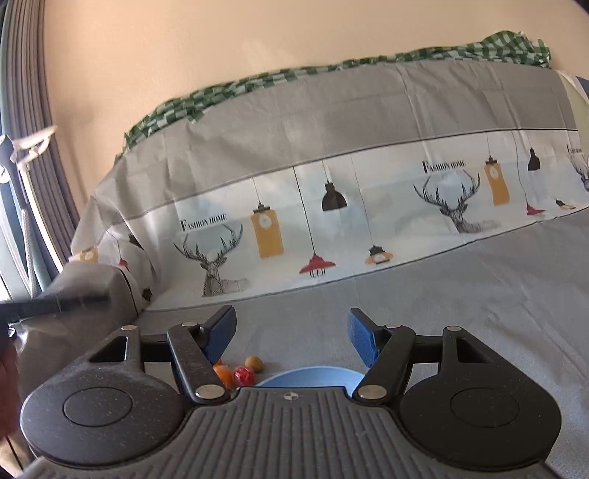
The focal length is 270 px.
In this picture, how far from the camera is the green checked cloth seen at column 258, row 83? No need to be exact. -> About 659 millimetres.
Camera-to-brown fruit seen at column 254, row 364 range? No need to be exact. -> About 375 millimetres.
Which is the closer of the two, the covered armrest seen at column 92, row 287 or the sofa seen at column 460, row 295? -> The sofa.
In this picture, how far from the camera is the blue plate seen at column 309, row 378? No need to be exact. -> About 321 millimetres.
